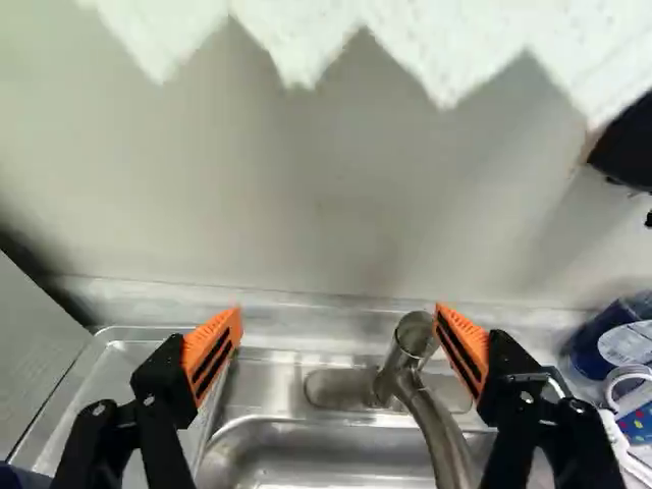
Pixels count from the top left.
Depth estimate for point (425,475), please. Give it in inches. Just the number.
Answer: 17.8
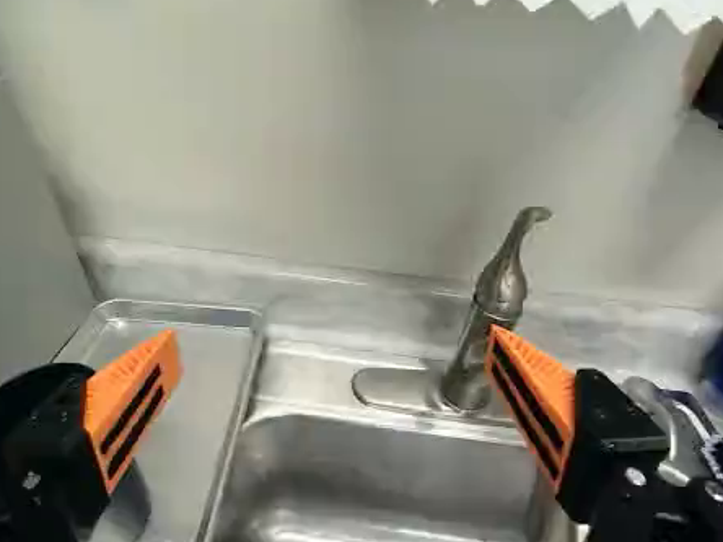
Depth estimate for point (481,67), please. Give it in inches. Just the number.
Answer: 14.3
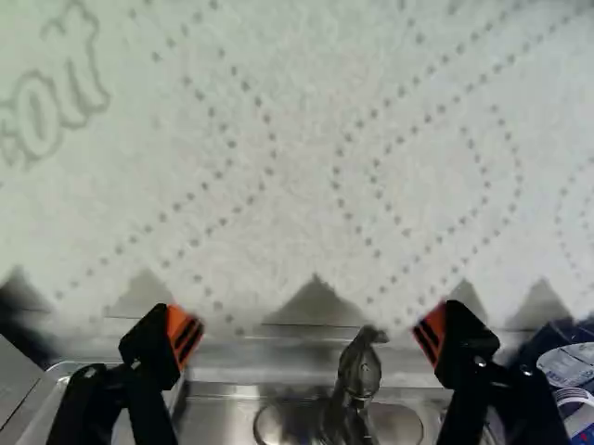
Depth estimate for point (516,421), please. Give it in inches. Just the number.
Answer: 3.6
